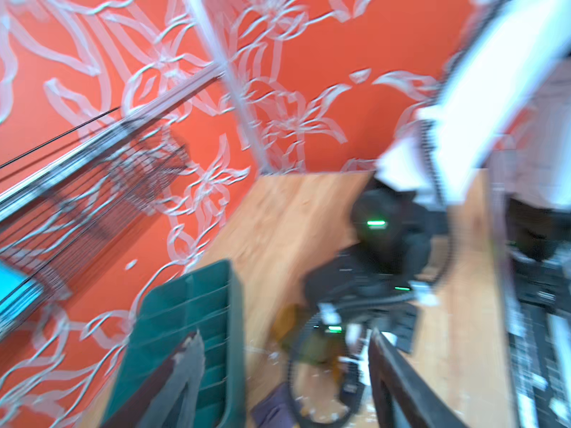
Prompt: Which is nearest the camera out of the green divided tray @ (193, 315) and the purple sock @ (273, 407)? Answer in a sentence.
Response: Checking the green divided tray @ (193, 315) against the purple sock @ (273, 407), the one with less depth is the purple sock.

Prompt: Would you say pixel (17, 293) lies more than 30 in from where the camera is? Write 1 for yes and 0 for no.
Response: 0

Prompt: Is the separation between pixel (113, 127) and the camera under 10 in? Write 1 for yes and 0 for no.
Response: 0

Prompt: Need depth of pixel (508, 93) from the camera. (Unit: inches) Answer in a sentence.
Response: The camera's distance to pixel (508, 93) comes out to 7.5 in.

